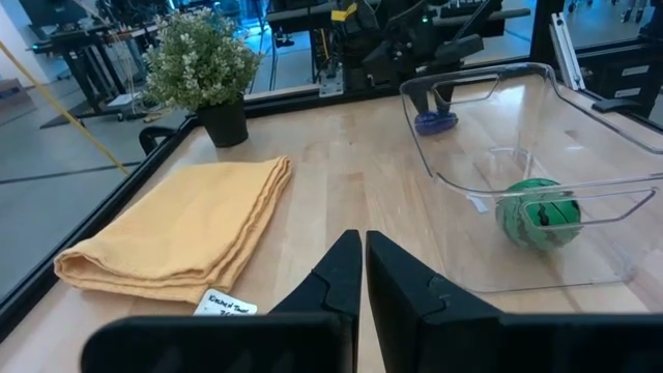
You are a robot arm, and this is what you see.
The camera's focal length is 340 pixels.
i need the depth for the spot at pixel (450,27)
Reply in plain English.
The spot at pixel (450,27) appears at a camera distance of 34.9 inches.
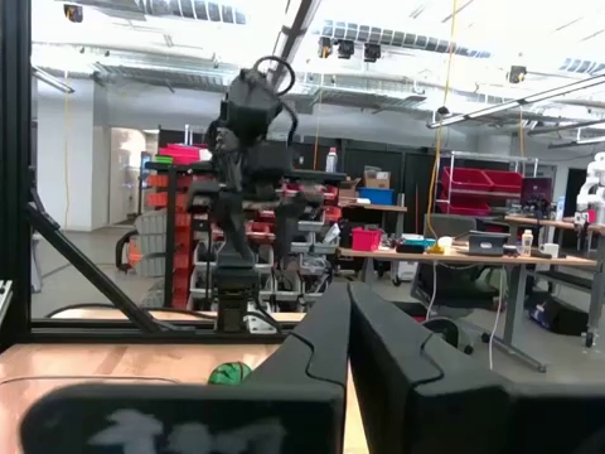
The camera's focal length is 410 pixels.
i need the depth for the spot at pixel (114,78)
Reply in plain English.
The spot at pixel (114,78) appears at a camera distance of 204.1 inches.
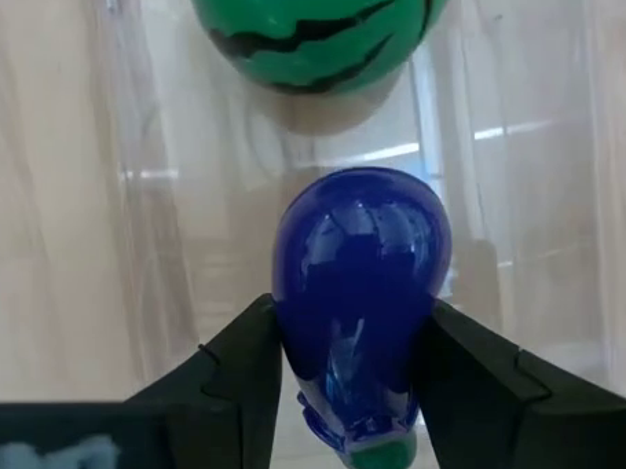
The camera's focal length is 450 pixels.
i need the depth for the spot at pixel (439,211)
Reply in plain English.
The spot at pixel (439,211) appears at a camera distance of 3.6 inches.
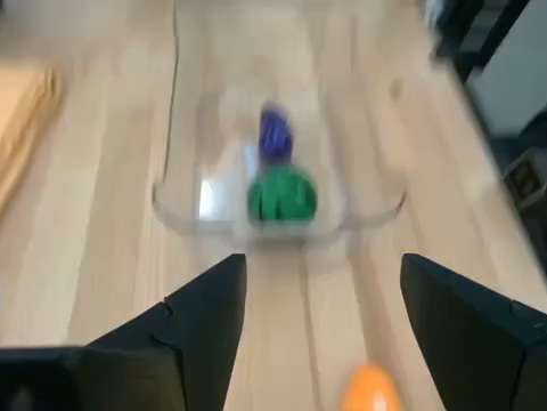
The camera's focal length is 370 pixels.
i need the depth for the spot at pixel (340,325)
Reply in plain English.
The spot at pixel (340,325) appears at a camera distance of 12.1 inches.
